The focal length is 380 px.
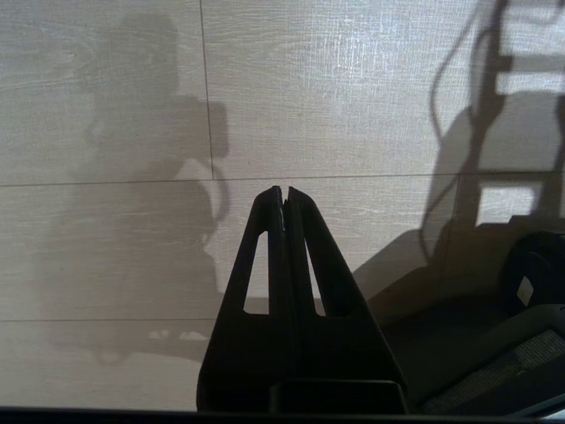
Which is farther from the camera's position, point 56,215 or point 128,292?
point 128,292

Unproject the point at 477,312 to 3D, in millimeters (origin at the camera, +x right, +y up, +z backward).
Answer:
(238, -124, -490)

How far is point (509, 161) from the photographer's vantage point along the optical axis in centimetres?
45.2

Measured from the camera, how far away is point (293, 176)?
0.44 meters

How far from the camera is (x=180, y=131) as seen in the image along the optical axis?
0.42 metres

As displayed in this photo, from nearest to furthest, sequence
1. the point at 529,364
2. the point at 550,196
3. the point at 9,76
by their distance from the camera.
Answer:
the point at 529,364 → the point at 9,76 → the point at 550,196

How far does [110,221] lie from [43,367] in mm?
272

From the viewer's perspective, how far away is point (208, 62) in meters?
0.39

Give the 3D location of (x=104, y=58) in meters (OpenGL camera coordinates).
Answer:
(-0.186, 0.160, -0.385)

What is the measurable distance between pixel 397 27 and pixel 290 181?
0.19 meters

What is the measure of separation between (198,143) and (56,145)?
6.45 inches

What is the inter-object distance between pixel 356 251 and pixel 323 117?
6.74 inches

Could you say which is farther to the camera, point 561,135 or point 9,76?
point 561,135

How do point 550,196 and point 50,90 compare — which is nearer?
point 50,90

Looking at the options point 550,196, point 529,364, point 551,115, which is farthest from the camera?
point 550,196

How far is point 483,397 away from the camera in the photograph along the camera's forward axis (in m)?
0.30

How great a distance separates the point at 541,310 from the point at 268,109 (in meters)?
0.31

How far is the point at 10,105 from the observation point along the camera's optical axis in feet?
1.30

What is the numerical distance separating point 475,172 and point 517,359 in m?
0.22

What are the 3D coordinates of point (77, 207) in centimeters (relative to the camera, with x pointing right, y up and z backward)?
(-24.9, 0.6, -44.4)

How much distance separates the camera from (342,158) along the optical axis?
0.44 m

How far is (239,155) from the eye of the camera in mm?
431

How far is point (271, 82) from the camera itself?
15.92 inches
